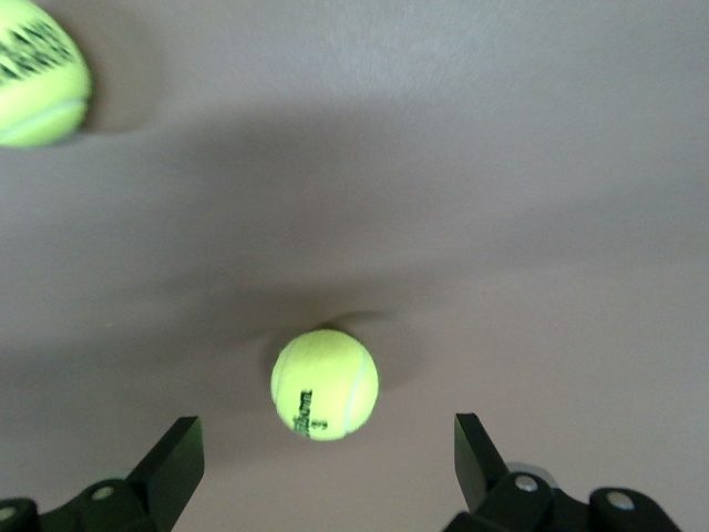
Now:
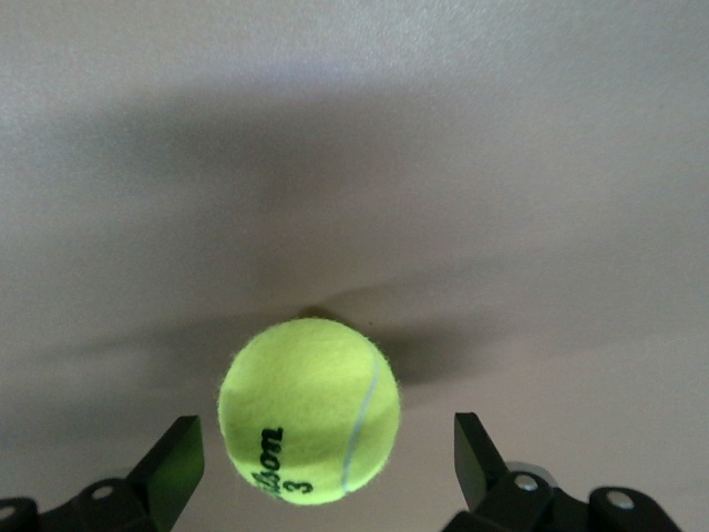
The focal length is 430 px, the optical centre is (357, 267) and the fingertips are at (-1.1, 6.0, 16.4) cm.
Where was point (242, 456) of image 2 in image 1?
[289, 408]
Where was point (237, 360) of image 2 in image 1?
[282, 356]
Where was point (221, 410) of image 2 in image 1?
[273, 386]
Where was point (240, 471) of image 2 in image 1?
[285, 419]
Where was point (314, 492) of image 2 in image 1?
[328, 429]
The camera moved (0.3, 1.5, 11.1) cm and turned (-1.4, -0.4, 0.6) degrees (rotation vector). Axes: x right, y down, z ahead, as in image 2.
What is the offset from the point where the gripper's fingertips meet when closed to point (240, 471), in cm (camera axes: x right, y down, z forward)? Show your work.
Same point in image 1: (285, 419)
Lens distortion: small
Without the rotation = (285, 419) rotated by (1.4, 0.4, -0.6) degrees = (290, 408)
Shift in y = 408 - 471 = -63 px
Pixels from centre = 408 - 267 = 141 px
Depth = (focal length * move down - pixels from centre * move ahead) / shift = (430 * 1.5 - 141 * 11.1) / (-63) = (645 - 1565.1) / (-63) = -920.1 / (-63) = 14.6 cm
Right of the camera = (x - centre x) * depth / focal length = (240 - 357) * 14.6 / 430 = -4.0 cm
Down from the camera = (y - centre y) * depth / focal length = (471 - 267) * 14.6 / 430 = 6.9 cm
Offset = (right, down, depth) - fingertips = (-4.0, 6.9, 14.6) - (-1.1, 6.0, 16.4) = (-2.9, 0.9, -1.8) cm
Would closing now pinch that exact spot? maybe
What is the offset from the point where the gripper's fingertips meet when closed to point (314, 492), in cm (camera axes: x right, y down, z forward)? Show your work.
Same point in image 1: (328, 429)
Lens distortion: small
Without the rotation = (328, 429) rotated by (1.4, 0.4, -0.6) degrees = (333, 417)
Shift in y = 417 - 492 = -75 px
Pixels from centre = 417 - 267 = 150 px
Depth = (focal length * move down - pixels from centre * move ahead) / shift = (430 * 1.5 - 150 * 11.1) / (-75) = (645 - 1665) / (-75) = -1020 / (-75) = 13.6 cm
Right of the camera = (x - centre x) * depth / focal length = (314 - 357) * 13.6 / 430 = -1.4 cm
Down from the camera = (y - centre y) * depth / focal length = (492 - 267) * 13.6 / 430 = 7.1 cm
Offset = (right, down, depth) - fingertips = (-1.4, 7.1, 13.6) - (-1.1, 6.0, 16.4) = (-0.3, 1.1, -2.8) cm
Would closing now pinch that exact spot? maybe
